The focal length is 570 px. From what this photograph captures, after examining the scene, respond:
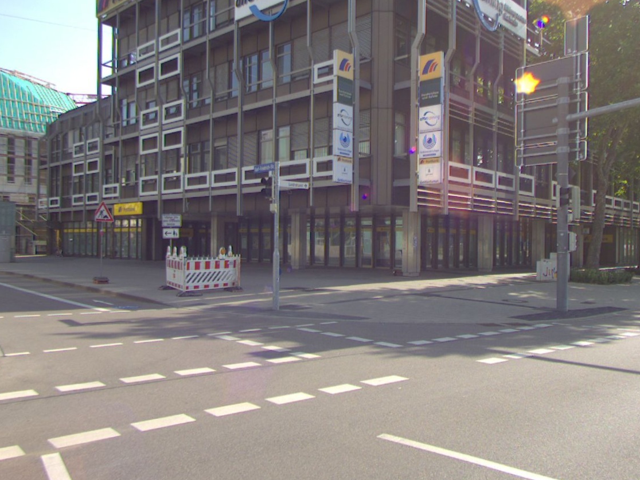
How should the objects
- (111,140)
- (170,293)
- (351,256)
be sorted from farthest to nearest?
(111,140)
(351,256)
(170,293)

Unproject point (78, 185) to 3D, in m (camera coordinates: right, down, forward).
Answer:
(-21.15, -4.58, 49.57)

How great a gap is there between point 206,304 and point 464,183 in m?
15.6

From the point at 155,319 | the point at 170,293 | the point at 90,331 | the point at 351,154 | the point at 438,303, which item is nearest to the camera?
the point at 90,331

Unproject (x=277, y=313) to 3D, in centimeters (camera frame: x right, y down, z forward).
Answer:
(-99, 169, 1343)

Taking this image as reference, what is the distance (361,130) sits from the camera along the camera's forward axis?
81.1ft

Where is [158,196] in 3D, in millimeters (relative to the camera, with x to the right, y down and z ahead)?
(-9554, -2459, 33566)

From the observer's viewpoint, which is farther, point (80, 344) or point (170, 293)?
point (170, 293)

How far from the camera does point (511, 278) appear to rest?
85.9 feet

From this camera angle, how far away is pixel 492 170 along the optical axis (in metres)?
28.8

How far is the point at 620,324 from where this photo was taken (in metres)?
12.3

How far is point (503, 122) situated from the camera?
31.6m

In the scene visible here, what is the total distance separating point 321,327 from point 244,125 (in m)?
20.5

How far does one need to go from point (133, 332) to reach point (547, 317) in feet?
30.9

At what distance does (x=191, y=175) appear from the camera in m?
33.6

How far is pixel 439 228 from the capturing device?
108 ft

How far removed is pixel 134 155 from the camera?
3791 centimetres

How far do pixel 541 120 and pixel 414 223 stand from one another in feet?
34.5

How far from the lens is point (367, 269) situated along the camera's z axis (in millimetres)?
29482

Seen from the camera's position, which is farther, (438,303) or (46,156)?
(46,156)

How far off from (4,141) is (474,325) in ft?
203

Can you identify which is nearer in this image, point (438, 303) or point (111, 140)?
point (438, 303)

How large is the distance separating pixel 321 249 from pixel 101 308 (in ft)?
89.7
